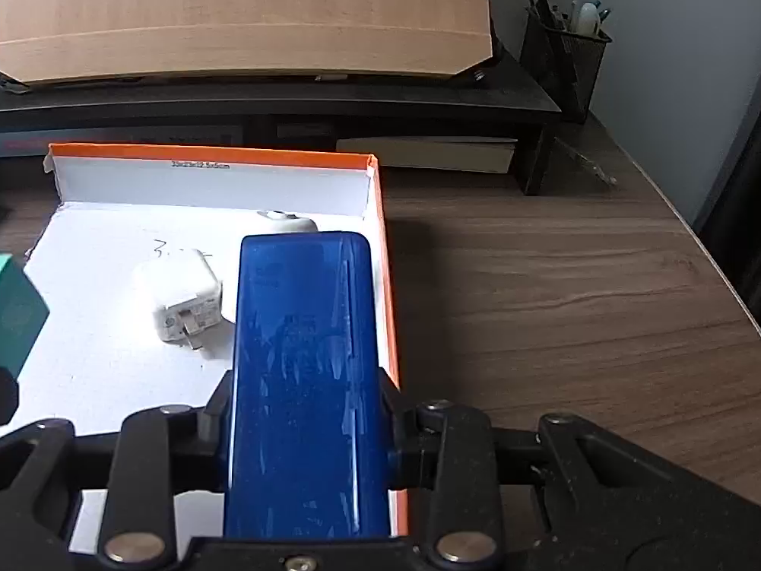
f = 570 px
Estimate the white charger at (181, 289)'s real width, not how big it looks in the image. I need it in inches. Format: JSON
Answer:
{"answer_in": 1.6}
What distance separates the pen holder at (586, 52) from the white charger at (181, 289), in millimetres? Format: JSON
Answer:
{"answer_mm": 442}
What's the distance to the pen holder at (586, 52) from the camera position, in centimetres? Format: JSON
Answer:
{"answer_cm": 47.9}
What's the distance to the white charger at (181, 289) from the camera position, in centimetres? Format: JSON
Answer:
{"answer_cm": 29.3}
